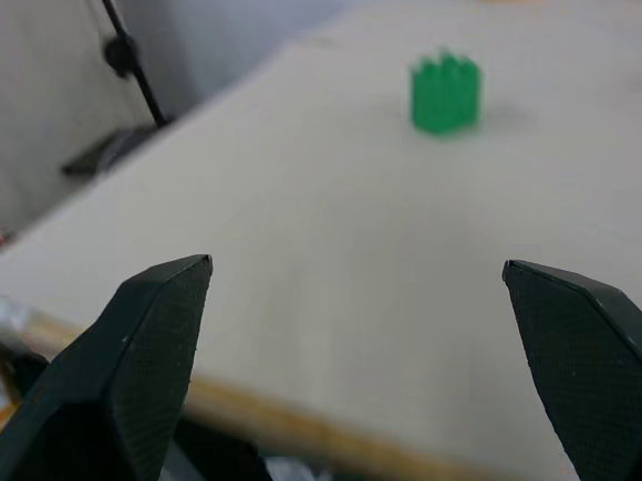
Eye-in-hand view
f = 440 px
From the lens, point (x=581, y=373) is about 72 millimeters away.
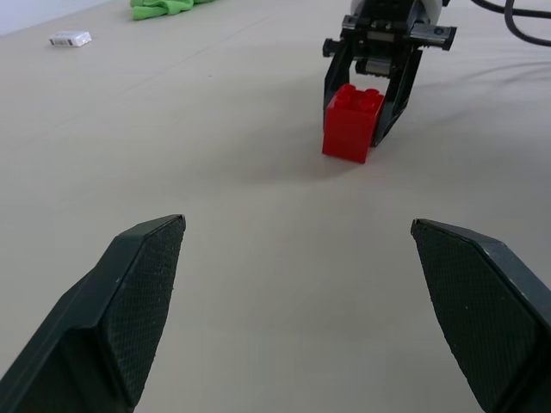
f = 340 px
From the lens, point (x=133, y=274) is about 66 millimeters away.
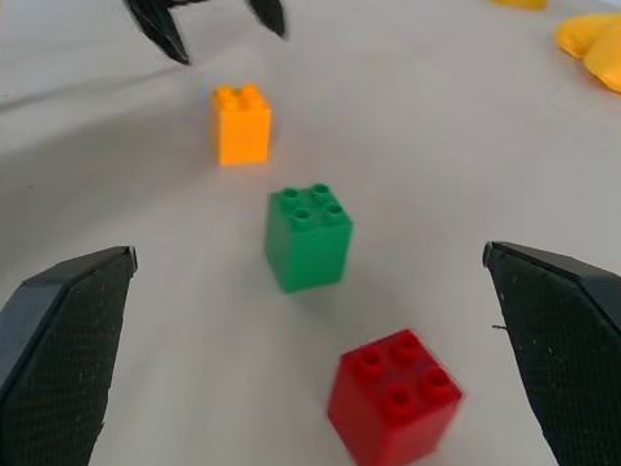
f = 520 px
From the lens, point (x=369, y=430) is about 175 millimeters away.
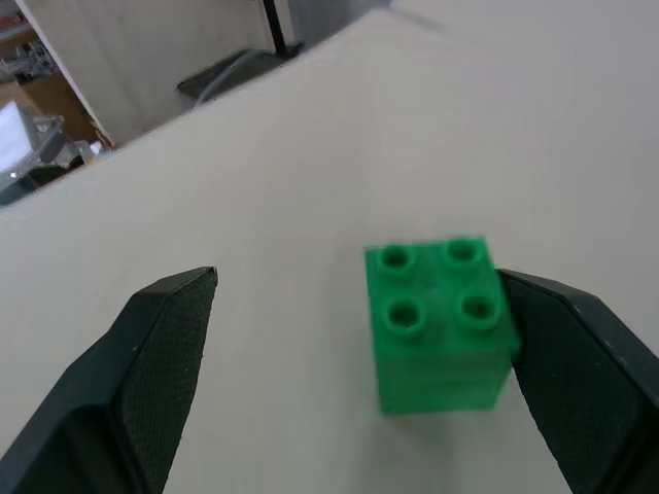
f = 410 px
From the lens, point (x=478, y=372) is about 91 millimeters away.
